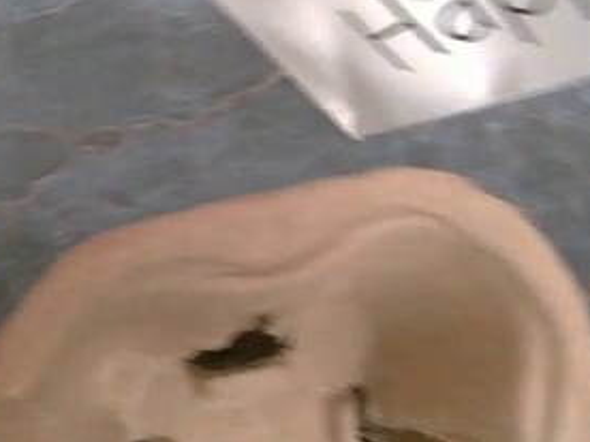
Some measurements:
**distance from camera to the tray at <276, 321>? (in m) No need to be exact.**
Around 0.15 metres.

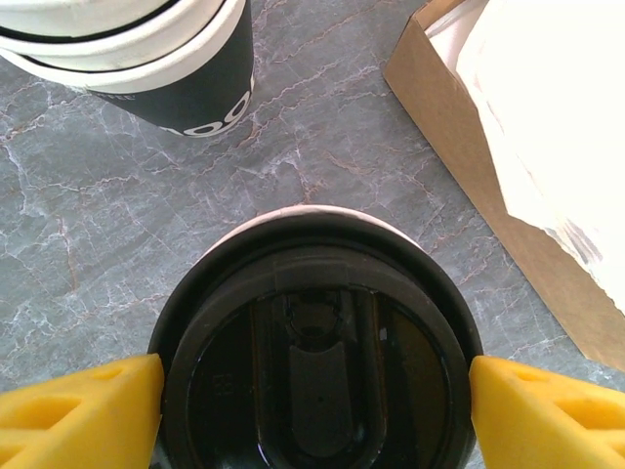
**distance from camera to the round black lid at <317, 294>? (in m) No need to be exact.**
Around 0.09 metres.

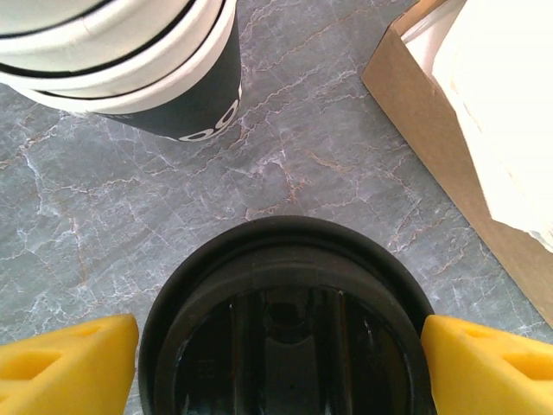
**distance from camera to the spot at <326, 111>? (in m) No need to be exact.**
Around 0.21 metres.

